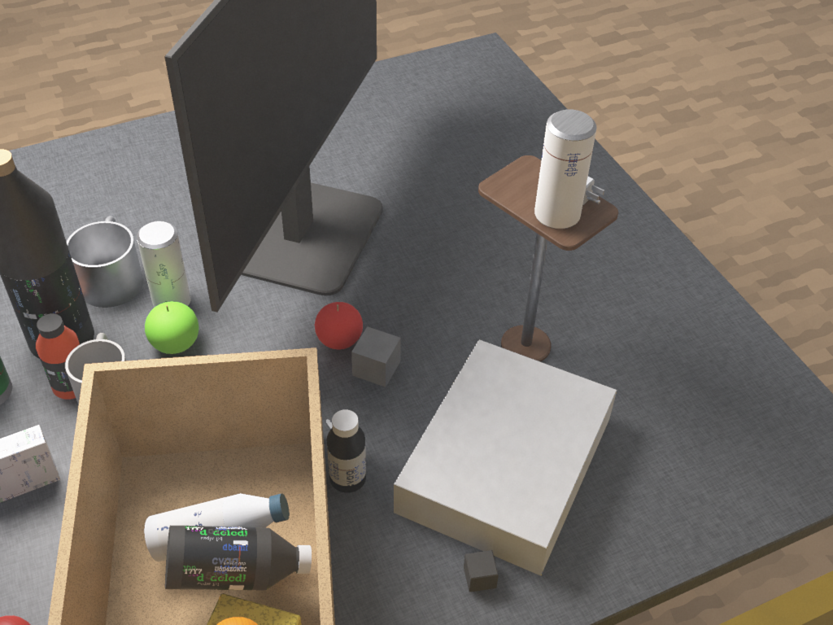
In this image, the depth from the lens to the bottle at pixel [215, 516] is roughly 1.1 m.
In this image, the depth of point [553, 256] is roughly 1.5 m.
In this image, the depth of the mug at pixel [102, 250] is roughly 1.5 m.
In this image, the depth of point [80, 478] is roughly 1.1 m.
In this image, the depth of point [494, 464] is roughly 1.2 m.
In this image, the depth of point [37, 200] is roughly 1.2 m.
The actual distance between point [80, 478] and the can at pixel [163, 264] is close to 0.4 m.
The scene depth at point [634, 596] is 1.2 m.
